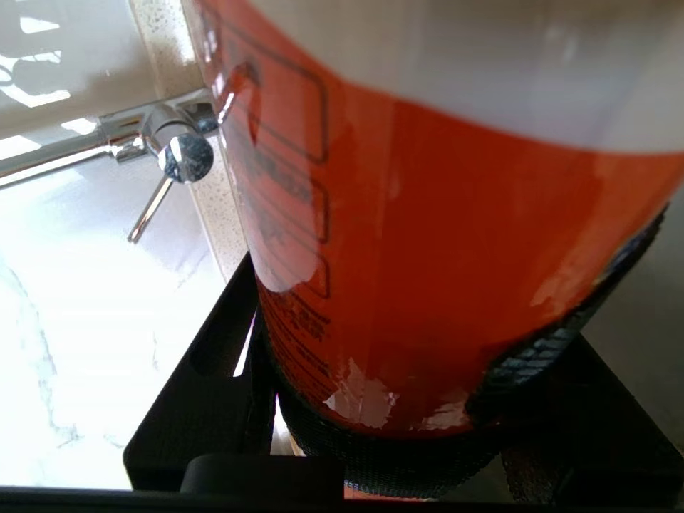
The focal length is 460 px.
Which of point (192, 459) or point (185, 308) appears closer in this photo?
point (192, 459)

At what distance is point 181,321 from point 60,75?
33.1 centimetres

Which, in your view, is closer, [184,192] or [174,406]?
[174,406]

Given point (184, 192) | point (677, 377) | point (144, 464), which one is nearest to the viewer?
point (144, 464)

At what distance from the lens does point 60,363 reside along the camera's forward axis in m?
0.549

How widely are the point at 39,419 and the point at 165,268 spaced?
25.1 centimetres

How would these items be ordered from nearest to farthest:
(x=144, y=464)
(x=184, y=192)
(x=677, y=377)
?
(x=144, y=464) → (x=677, y=377) → (x=184, y=192)

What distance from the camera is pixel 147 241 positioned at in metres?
0.534

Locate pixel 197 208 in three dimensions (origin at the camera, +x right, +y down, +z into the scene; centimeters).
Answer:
(-17.0, -5.7, 54.9)

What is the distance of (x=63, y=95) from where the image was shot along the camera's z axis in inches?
16.26

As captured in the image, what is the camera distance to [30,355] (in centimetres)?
52.2

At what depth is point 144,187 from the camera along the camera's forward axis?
50.0cm

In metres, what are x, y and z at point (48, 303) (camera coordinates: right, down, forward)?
(-0.323, 0.052, 0.503)

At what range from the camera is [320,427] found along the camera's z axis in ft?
0.267

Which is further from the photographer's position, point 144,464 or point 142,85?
point 142,85

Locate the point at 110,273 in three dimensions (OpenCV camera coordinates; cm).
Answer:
(-26.5, 1.9, 52.7)

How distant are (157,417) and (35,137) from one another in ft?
1.404

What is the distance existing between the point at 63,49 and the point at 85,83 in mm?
31

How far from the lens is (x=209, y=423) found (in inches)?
2.78

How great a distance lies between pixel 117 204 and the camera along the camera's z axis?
0.493m

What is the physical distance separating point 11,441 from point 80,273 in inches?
9.93

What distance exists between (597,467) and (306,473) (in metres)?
0.041

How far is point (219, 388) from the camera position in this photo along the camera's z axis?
7.7 cm
